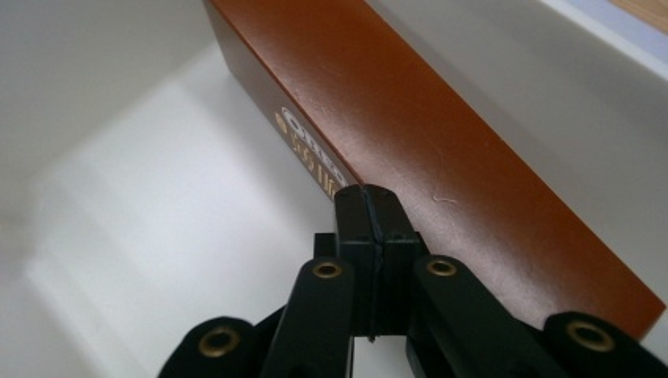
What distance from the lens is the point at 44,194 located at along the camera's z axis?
16.0cm

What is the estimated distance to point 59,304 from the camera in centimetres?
14.7

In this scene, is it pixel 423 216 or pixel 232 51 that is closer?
pixel 423 216

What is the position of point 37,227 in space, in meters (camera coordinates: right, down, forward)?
(-0.135, 0.018, 0.155)

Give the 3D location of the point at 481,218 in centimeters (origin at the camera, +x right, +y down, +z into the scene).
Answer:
(4.0, 0.8, 9.3)

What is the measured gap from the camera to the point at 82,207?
0.16 m

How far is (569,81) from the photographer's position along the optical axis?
0.610ft

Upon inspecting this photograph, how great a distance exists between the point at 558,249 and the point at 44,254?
0.20 metres

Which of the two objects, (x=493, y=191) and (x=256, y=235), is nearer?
(x=493, y=191)

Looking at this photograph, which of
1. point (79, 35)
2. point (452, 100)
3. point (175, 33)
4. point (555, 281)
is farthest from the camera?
point (175, 33)

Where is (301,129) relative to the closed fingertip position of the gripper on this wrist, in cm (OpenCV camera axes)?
(-2.2, -3.0, 2.5)

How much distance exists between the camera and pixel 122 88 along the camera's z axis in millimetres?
163

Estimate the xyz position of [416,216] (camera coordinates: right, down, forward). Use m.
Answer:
(0.023, 0.008, 0.094)

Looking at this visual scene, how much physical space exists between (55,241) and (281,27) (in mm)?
140

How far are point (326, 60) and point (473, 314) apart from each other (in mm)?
91

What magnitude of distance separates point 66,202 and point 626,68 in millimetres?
301

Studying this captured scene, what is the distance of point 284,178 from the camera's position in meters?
0.17

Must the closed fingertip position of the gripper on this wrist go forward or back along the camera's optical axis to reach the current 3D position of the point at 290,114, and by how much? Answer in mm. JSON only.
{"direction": "forward", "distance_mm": 26}

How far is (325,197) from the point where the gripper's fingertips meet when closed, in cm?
5.7

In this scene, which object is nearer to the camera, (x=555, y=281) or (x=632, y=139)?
(x=555, y=281)

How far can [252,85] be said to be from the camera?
0.535 feet

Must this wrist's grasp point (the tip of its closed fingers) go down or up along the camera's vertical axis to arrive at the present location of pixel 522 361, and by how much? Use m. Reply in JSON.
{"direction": "down", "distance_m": 0.018}

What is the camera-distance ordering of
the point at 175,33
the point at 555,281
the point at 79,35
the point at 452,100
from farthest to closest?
1. the point at 175,33
2. the point at 79,35
3. the point at 452,100
4. the point at 555,281

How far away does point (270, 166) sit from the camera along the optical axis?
0.17 m

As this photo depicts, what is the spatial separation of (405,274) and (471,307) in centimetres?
1.9

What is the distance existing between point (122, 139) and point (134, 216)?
0.04 metres

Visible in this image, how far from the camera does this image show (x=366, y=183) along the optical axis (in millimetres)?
97
